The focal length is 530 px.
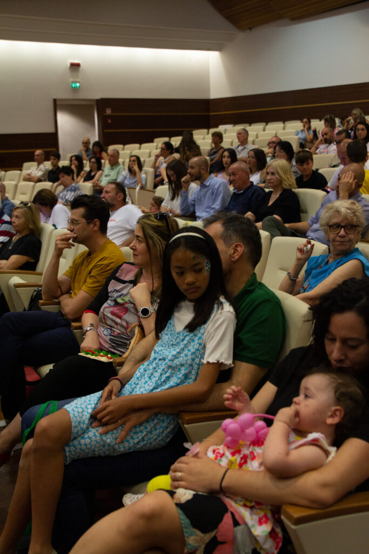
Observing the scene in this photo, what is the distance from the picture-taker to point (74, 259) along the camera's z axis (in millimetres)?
3033

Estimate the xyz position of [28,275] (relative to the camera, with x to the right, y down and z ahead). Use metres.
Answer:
(-1.12, -0.01, 3.78)

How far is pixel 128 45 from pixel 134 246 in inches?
500

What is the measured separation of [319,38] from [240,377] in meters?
12.0

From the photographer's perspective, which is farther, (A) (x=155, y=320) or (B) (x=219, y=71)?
(B) (x=219, y=71)

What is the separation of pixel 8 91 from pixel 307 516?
13.5 meters

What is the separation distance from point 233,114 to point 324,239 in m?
11.9

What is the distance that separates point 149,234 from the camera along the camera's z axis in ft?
7.53

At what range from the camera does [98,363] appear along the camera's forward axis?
2.18 metres

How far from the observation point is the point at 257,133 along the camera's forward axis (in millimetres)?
10797

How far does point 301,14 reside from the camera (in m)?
11.8

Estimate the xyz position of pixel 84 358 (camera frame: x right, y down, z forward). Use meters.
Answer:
(-0.41, 0.34, 2.16)

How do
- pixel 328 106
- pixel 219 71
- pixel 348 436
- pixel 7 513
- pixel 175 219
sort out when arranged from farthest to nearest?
pixel 219 71, pixel 328 106, pixel 175 219, pixel 7 513, pixel 348 436

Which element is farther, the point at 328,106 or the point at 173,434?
the point at 328,106

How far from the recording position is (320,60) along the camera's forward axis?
1201 centimetres

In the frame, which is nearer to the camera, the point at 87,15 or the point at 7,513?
the point at 7,513

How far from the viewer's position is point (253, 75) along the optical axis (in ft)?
45.5

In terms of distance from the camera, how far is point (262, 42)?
13.4 meters

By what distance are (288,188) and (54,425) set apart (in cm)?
309

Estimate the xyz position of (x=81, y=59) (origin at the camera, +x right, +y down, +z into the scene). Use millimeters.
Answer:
(-2649, -5611, 13555)

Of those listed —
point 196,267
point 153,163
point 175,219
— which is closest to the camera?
point 196,267

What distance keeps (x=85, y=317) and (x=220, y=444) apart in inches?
48.1

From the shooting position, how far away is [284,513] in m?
1.17
